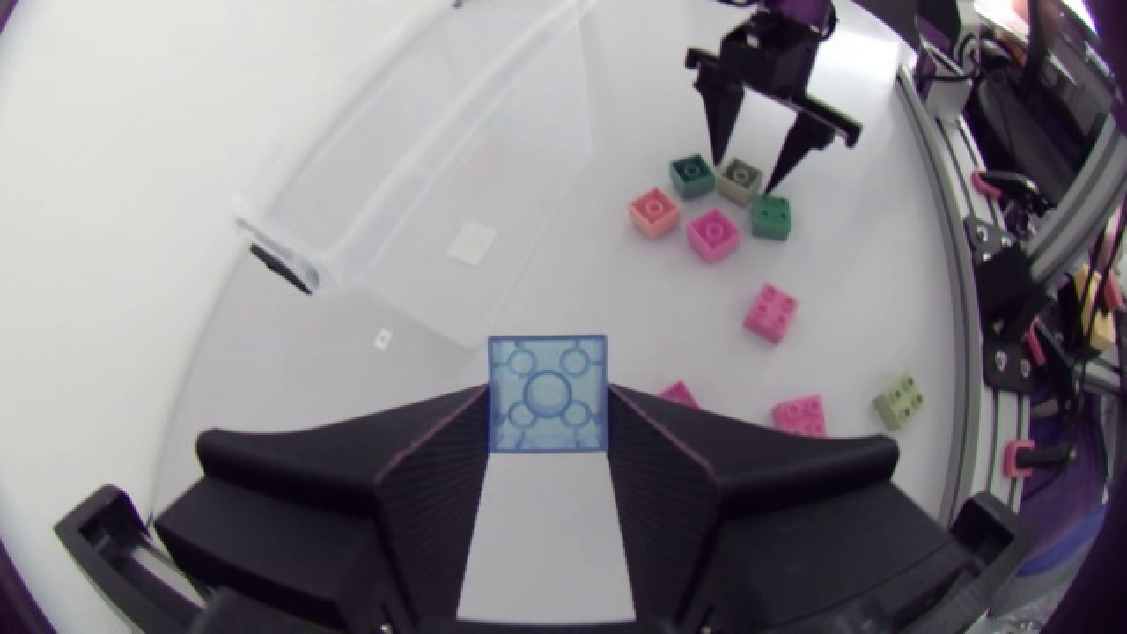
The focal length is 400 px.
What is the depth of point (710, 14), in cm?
49.0
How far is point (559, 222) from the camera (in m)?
0.36
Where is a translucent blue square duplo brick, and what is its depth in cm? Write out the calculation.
Pixel: (546, 368)
Edge pixels: (547, 337), (547, 451)
Apparent size = 451 - 337 = 114 px
True size: about 3.0 cm
Distance from the camera = focal length * true size / apparent size = 400 * 3.0 / 114 = 10.5 cm
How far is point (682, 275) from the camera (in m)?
0.30
